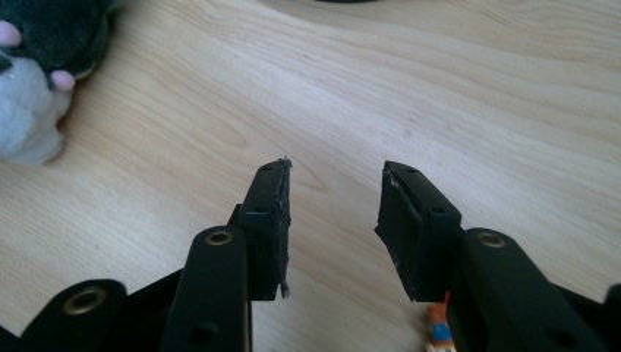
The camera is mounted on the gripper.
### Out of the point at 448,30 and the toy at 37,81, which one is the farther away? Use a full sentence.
Seen from the camera, of the point at 448,30 and the toy at 37,81 the further one is the point at 448,30.

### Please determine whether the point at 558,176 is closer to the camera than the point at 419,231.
no

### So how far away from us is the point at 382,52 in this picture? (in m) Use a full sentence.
The camera is separated from the point at 382,52 by 0.181 metres.

